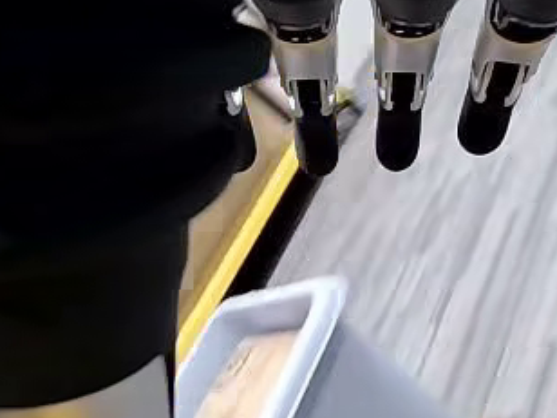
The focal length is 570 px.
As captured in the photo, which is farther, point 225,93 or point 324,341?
point 324,341

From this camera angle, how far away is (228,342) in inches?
24.86

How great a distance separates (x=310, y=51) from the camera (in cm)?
14.4

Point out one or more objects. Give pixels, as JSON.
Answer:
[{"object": "yellow bar", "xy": [243, 241]}]

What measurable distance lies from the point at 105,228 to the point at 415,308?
982 millimetres

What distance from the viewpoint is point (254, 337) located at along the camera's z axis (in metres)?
0.593

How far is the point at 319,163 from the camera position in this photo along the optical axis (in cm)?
18.8

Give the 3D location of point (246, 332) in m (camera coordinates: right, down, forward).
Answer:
(-0.033, 0.131, 0.607)

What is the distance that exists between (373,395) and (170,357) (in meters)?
0.380

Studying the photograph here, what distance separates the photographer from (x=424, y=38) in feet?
0.459

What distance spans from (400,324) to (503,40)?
0.921 meters

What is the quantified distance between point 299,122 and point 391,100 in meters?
0.028

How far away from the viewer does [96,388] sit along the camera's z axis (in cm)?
6.2

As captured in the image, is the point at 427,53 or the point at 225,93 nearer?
the point at 225,93

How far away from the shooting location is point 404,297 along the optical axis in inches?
40.65

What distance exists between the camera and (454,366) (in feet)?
2.695

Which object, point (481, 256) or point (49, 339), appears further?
point (481, 256)

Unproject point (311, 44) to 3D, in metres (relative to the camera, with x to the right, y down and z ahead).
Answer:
(0.009, -0.040, 0.142)
